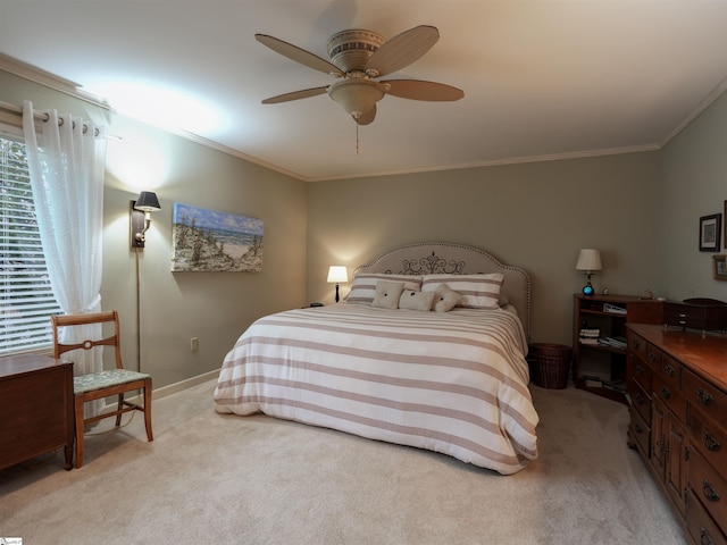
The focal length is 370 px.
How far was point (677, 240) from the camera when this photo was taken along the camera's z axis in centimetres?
332

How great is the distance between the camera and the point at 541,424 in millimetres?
2871

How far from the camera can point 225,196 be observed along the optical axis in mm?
4082

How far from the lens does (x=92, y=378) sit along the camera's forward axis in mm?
2439

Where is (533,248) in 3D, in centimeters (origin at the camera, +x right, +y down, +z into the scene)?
(195, -28, 429)

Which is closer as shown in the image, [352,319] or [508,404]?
[508,404]

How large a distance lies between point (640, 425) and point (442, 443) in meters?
1.19

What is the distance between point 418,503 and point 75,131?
3.24 metres

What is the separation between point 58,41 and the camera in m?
2.14

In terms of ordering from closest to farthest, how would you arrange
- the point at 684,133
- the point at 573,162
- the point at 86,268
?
the point at 86,268 < the point at 684,133 < the point at 573,162

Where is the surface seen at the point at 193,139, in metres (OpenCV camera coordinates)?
(-1.68, -1.32, 3.68)

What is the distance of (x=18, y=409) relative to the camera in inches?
77.6

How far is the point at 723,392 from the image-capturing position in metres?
1.29

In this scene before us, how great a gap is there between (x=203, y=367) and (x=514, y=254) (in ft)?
12.0

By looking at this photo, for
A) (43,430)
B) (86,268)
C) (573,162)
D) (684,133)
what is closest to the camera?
(43,430)

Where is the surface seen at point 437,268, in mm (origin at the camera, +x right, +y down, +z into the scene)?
(918, -49, 4602)

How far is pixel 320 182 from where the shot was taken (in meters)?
5.44

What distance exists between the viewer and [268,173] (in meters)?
4.73

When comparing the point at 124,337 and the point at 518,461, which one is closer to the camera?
the point at 518,461

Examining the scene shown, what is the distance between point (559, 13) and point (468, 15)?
439mm

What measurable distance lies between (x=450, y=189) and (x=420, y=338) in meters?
2.73

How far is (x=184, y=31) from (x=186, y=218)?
1897 mm

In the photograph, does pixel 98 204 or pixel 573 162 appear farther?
pixel 573 162
